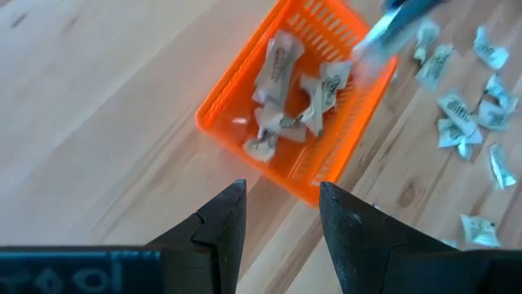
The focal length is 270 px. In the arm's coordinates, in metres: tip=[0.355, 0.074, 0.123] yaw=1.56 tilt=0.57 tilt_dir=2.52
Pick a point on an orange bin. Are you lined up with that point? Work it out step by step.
Orange bin: pixel (321, 21)
Spot straight below the gripper: (224, 187)
Offset right in the picture ≈ 0.076 m
Offset up in the picture ≈ 0.145 m
Picture right, in the arm's axes = (cos(yaw), sin(yaw)) = (cos(1.56), sin(1.56)) = (0.011, 1.000)
Picture up, in the arm's axes = (-sin(yaw), cos(yaw)) = (-1.000, 0.011)
Move = offset right * picture right + offset up * picture up = 0.076 * (0.011, 1.000) + 0.145 * (-1.000, 0.011) = (-0.144, 0.078) m
Goal = tip + move = (0.355, 0.074) + (-0.144, 0.078) = (0.211, 0.152) m
Distance to move = sqrt((-0.144)^2 + 0.078^2) = 0.164 m
Lined up (within 0.02 m)? 0.164 >= 0.02, so no
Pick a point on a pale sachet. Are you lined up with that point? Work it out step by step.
Pale sachet: pixel (493, 54)
Spot straight below the gripper: (224, 187)
Offset right in the picture ≈ 0.375 m
Offset up in the picture ≈ 0.178 m
Picture right, in the arm's axes = (cos(yaw), sin(yaw)) = (cos(1.56), sin(1.56)) = (0.011, 1.000)
Picture up, in the arm's axes = (-sin(yaw), cos(yaw)) = (-1.000, 0.011)
Move = offset right * picture right + offset up * picture up = 0.375 * (0.011, 1.000) + 0.178 * (-1.000, 0.011) = (-0.174, 0.377) m
Goal = tip + move = (0.355, 0.074) + (-0.174, 0.377) = (0.181, 0.451) m
Distance to move = sqrt((-0.174)^2 + 0.377^2) = 0.415 m
Lined up (within 0.02 m)? 0.415 >= 0.02, so no
